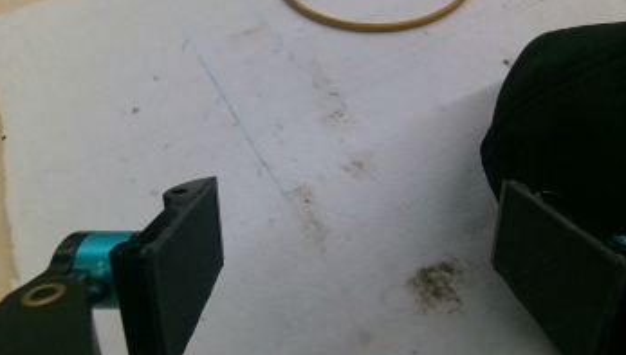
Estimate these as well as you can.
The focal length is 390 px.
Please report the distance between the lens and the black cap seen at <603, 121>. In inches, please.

5.0 inches.

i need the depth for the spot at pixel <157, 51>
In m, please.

0.280 meters.

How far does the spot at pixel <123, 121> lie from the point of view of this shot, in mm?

247 millimeters.

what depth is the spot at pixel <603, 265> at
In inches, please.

2.6 inches.

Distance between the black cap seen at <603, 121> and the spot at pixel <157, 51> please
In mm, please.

266 millimeters.

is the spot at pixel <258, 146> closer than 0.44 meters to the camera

Yep.

